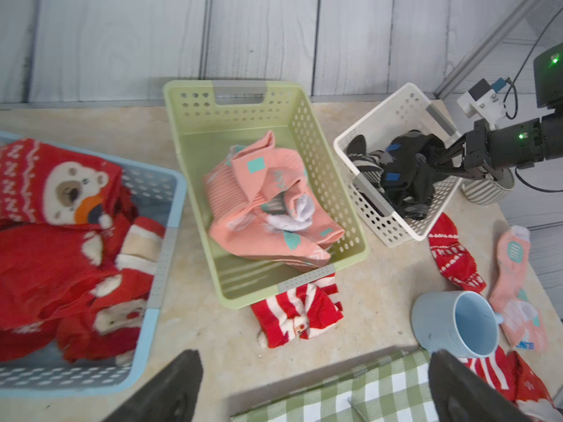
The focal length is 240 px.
In this picture, how far from the camera is the blue basket at <166, 256>?
Options: 45.9 centimeters | 26.0 centimeters
26.0 centimeters

From the camera's point of view, is the pink sock at <513, 277> or the spot at <93, 88> farther away?
Options: the spot at <93, 88> | the pink sock at <513, 277>
the pink sock at <513, 277>

Can you tell how far the spot at <430, 387> is from the camera?
Options: 1.0 centimeters | 8.4 centimeters | 2.1 centimeters | 4.2 centimeters
8.4 centimeters

If I'm looking through this camera, how far away is the ribbed grey cup at <488, 190>?
Options: 175.3 centimeters | 113.7 centimeters | 73.7 centimeters | 47.8 centimeters
47.8 centimeters

Can you measure the pink sock at <513, 277> to the blue basket at <166, 256>?
Options: 7.4 centimeters | 15.6 centimeters | 68.6 centimeters | 32.7 centimeters
68.6 centimeters

How far back from the lens is the spot at <461, 16>?
Options: 84.4 centimeters | 48.3 centimeters
48.3 centimeters

